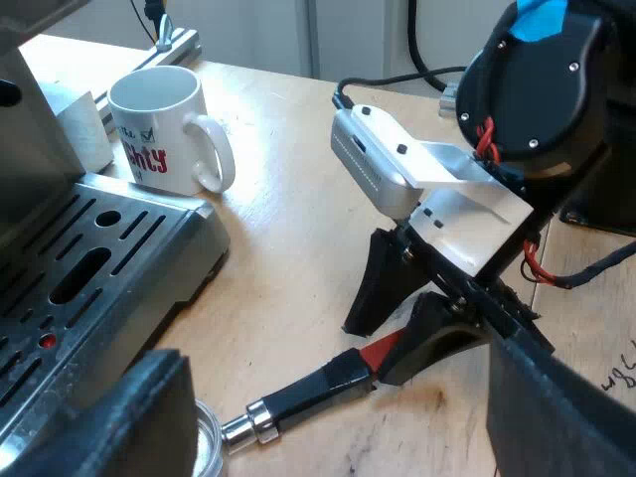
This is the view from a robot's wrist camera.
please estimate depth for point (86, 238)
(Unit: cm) 44.6 centimeters.
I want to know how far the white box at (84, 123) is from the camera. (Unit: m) 0.567 meters from the camera.
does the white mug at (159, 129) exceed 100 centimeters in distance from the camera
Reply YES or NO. NO
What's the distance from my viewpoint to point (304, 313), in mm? 461 millimeters.
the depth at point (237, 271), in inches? I'd estimate 19.5 inches.
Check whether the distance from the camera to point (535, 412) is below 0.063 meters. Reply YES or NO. NO
